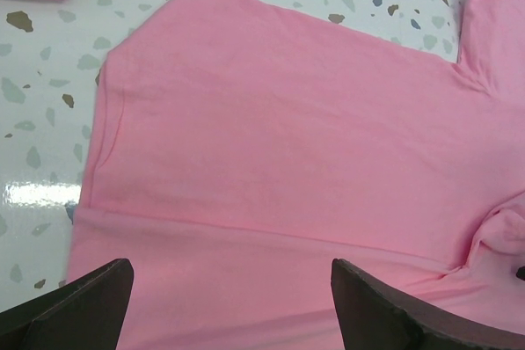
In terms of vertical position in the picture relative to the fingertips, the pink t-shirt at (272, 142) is further up.
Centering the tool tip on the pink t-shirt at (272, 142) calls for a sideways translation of 0.032 m to the right.
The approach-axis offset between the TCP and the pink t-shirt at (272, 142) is 0.189 m.
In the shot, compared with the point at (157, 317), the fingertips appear higher.
